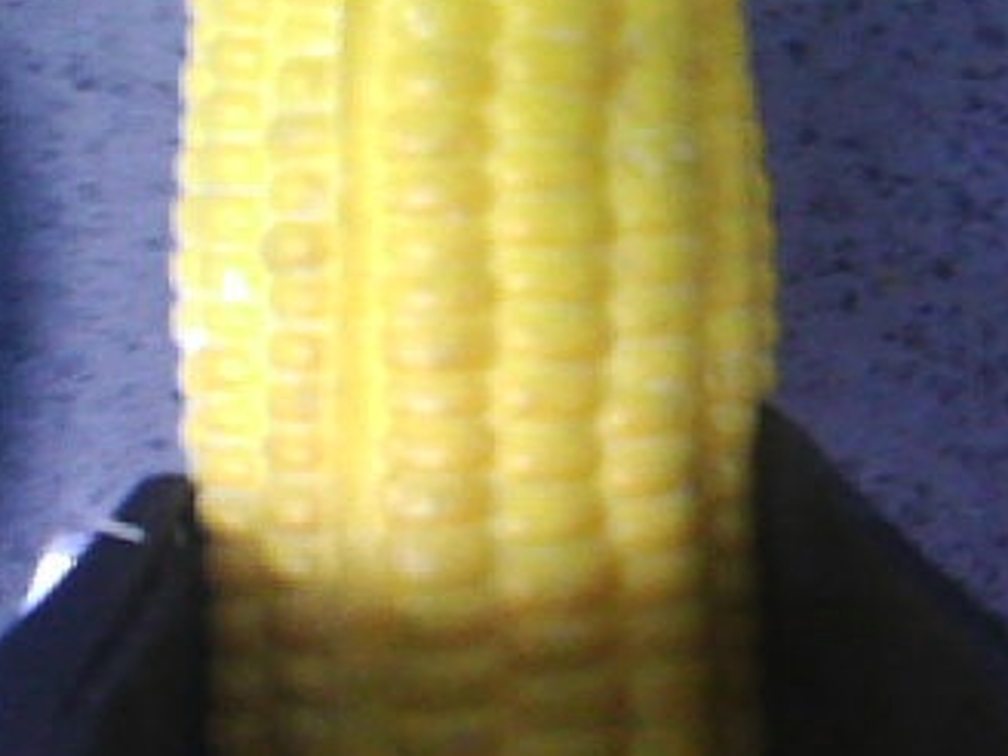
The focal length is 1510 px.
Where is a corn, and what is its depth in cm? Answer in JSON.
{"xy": [474, 216], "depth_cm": 10.1}
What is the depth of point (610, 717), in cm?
9.9
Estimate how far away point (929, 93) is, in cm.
19.8
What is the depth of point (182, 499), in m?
0.106
